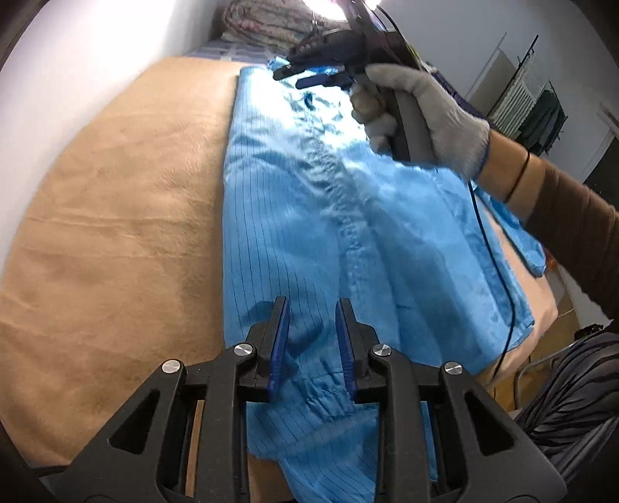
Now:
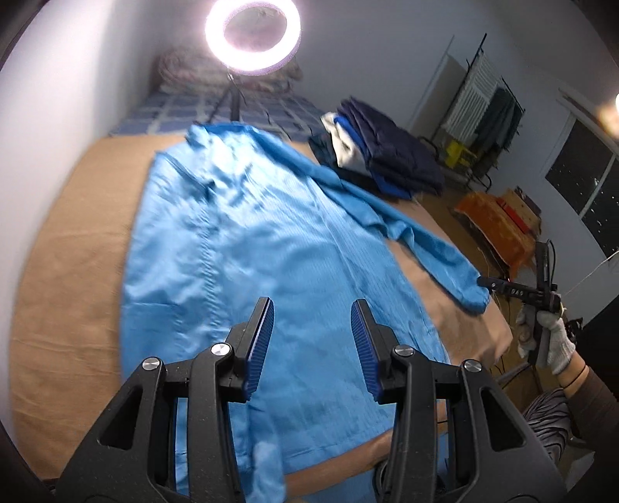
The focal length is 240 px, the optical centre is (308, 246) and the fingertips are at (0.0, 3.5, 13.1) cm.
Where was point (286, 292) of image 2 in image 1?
[405, 200]
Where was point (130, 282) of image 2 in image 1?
[239, 143]
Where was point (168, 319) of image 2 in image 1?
[287, 187]
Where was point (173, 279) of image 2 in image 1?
[290, 153]
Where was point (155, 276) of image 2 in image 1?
[269, 143]
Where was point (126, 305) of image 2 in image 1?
[231, 163]
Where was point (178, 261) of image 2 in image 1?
[290, 144]
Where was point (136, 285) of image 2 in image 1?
[247, 146]
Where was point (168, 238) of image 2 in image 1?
[276, 123]
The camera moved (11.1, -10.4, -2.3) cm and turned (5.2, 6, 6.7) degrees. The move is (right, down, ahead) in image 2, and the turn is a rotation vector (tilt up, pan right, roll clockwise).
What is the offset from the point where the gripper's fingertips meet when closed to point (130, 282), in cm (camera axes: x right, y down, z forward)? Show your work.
Same point in image 1: (239, 143)
Lens distortion: too large to triangulate
Depth ~ 22.2 cm
Right of the camera ~ -20.9 cm
Down from the camera ~ 4.2 cm
From the fingertips = (right, down, depth) - fingertips = (-20.9, 4.2, 22.2) - (0.0, 3.5, 13.1) = (-20.9, 0.7, 9.1) cm
Between the fingers? no
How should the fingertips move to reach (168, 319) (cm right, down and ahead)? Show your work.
Same point in image 1: (287, 187)
Lens distortion: too large to triangulate
Depth ~ 22.0 cm
Right of the camera ~ -15.3 cm
Down from the camera ~ 7.9 cm
From the fingertips = (right, down, depth) - fingertips = (-15.3, 7.9, 22.0) - (0.0, 3.5, 13.1) = (-15.3, 4.4, 8.9) cm
Between the fingers? no
